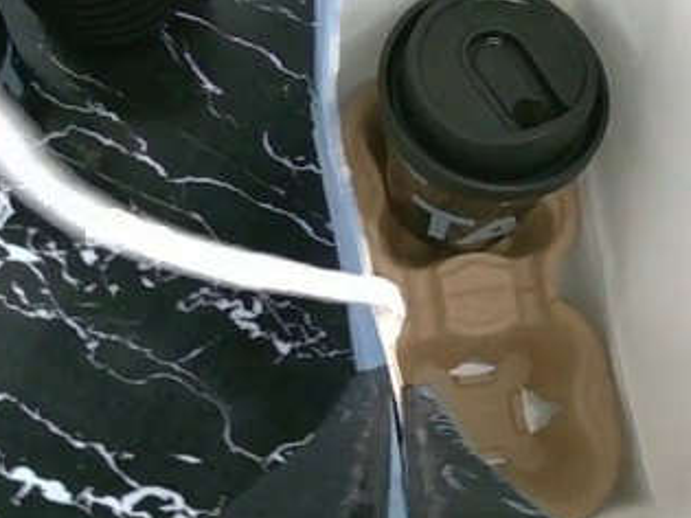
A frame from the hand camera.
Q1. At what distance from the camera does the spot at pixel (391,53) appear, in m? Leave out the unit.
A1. 0.316

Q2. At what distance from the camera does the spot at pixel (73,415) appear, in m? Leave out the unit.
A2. 0.404

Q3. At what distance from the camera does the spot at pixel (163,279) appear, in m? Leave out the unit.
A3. 0.419

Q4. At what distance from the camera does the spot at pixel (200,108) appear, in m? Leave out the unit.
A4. 0.439

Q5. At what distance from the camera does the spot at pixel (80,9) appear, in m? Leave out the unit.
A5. 0.393

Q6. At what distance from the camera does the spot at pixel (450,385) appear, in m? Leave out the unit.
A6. 0.387

